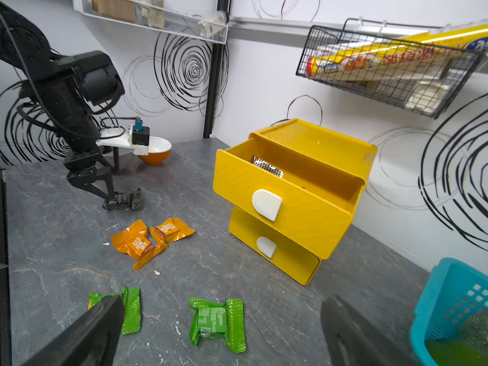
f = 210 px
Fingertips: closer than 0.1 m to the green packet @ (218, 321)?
no
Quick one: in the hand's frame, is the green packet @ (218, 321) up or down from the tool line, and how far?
down 0.214 m
